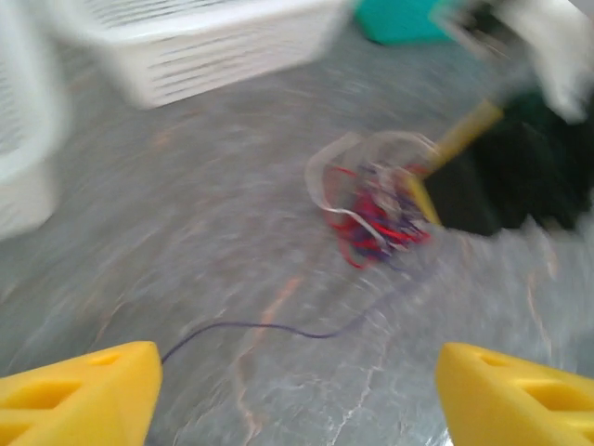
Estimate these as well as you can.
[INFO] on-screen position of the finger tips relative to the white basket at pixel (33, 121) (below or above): Below.
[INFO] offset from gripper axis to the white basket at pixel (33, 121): 0.134 m to the left; 0.039 m up.
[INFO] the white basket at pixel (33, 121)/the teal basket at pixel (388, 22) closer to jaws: The white basket.
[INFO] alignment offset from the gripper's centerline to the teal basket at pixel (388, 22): 0.095 m to the right; 0.097 m up.
